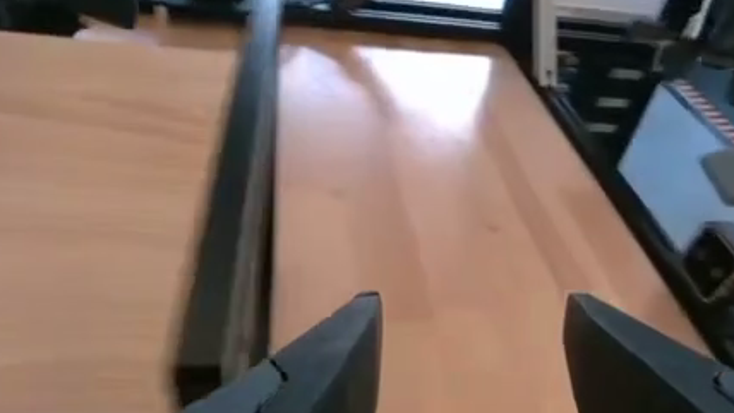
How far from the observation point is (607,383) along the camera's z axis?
7.6cm

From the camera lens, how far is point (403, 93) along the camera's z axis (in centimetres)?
57.9

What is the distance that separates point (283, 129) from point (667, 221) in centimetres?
34.7

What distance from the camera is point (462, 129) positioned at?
0.538 m

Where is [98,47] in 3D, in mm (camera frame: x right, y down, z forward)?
(-122, -73, 267)

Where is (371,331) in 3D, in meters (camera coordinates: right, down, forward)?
(0.001, 0.020, 0.090)

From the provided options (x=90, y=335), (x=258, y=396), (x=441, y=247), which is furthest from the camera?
(x=441, y=247)

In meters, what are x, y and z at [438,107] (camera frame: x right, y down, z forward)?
(0.074, -0.101, 0.566)

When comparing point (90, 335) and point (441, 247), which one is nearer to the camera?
point (90, 335)

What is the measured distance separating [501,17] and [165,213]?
624 millimetres

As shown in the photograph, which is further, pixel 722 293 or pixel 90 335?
pixel 722 293

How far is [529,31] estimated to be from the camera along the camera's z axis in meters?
0.672

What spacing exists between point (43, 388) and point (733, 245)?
386 mm

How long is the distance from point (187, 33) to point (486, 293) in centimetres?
44.0

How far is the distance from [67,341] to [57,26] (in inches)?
13.57

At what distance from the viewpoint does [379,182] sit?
452 millimetres

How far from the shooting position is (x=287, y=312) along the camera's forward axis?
1.114 feet

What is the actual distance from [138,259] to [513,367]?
0.770ft

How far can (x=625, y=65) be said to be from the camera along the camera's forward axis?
74.5 centimetres

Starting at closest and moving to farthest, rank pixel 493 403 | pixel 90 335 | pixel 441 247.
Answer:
pixel 90 335
pixel 493 403
pixel 441 247

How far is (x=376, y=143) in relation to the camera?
1.633ft

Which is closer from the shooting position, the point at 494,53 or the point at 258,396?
the point at 258,396

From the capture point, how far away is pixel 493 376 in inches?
12.56
